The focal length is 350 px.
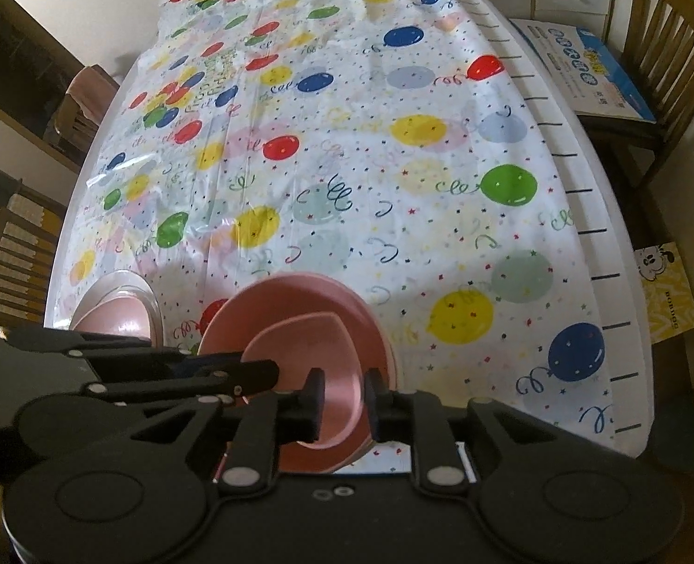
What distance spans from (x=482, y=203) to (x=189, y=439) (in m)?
0.259

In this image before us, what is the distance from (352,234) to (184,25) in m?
0.777

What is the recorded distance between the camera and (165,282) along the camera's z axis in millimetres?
334

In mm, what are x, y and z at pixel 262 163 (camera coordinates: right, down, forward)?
(-88, -125, 344)

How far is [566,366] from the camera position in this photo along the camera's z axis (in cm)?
20.0

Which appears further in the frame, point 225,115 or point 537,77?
point 225,115

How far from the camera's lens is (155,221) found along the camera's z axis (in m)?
0.372

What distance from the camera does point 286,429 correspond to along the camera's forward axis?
9.0 centimetres

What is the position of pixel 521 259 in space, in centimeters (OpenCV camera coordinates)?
(12.9, -1.8, 23.4)

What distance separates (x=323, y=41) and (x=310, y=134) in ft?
0.633

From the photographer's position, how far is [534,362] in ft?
0.688

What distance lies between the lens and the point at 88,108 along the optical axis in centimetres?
88.9

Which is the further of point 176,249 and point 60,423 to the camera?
point 176,249

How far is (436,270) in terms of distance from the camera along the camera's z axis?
0.830ft

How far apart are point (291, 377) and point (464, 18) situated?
0.448 m

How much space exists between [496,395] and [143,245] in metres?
0.400

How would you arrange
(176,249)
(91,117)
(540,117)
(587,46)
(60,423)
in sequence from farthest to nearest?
(91,117) → (587,46) → (176,249) → (540,117) → (60,423)

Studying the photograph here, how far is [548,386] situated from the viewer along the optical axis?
20.1 cm

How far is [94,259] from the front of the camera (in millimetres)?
401

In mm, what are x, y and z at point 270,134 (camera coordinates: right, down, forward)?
(-85, -164, 356)

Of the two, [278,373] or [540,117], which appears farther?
[540,117]

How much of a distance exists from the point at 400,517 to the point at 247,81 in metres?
0.506

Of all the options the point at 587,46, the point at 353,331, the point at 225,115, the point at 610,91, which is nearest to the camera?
the point at 353,331
